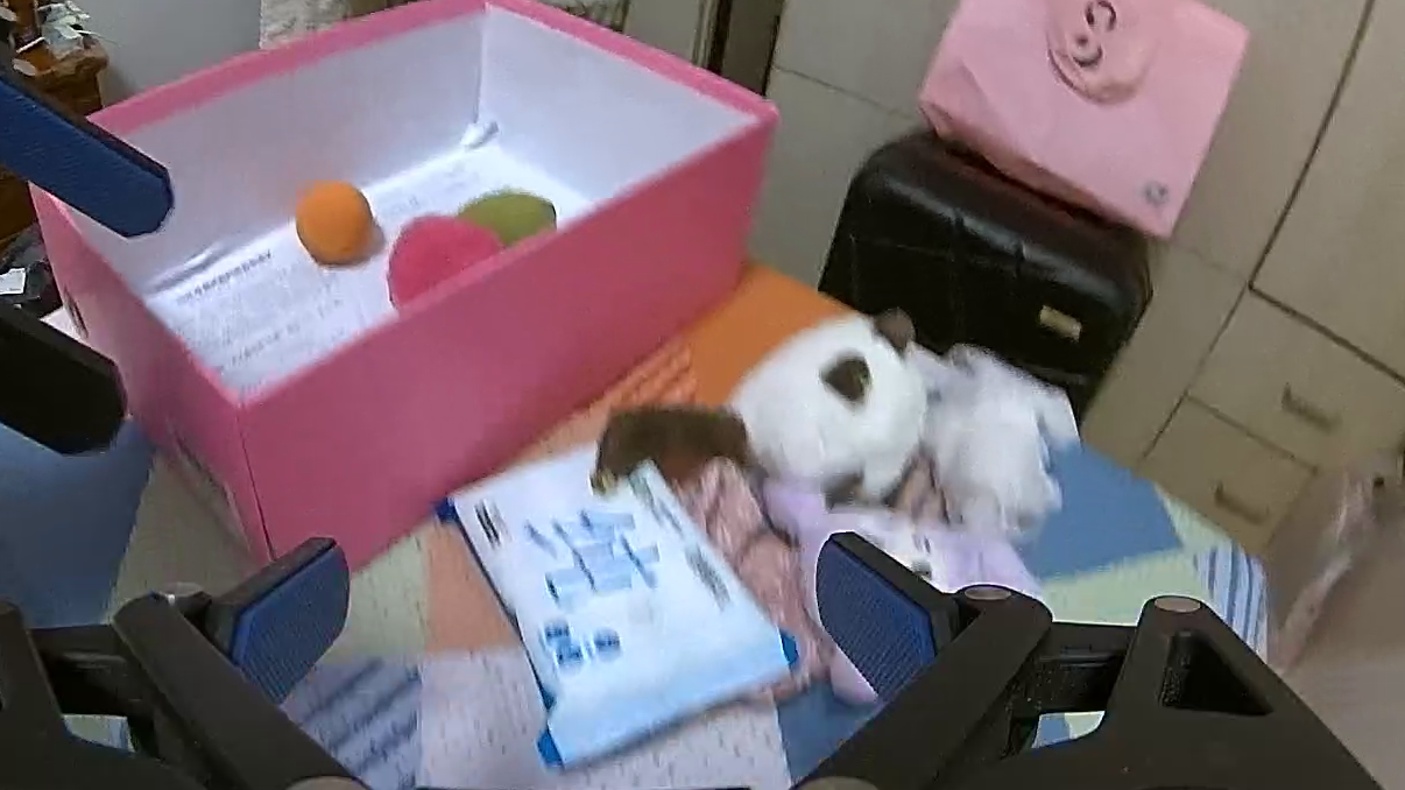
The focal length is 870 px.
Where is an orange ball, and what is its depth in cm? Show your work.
Position in the image: (336, 219)
Endpoints: (316, 183), (354, 266)
Span in the image = √((354 − 316)² + (266 − 183)²) = 91 px
Physical span ≈ 4.8 cm
Depth = focal length × physical span ÷ span in the image = 870 × 4.8 ÷ 91 = 45.9 cm
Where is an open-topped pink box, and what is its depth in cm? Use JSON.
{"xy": [479, 316], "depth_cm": 29.0}
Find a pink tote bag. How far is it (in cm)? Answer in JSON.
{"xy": [1085, 94], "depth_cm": 77.4}
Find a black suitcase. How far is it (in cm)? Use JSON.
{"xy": [992, 258], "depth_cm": 83.8}
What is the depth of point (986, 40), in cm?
82.4
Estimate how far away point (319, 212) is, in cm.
43.1
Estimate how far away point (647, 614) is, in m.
0.261
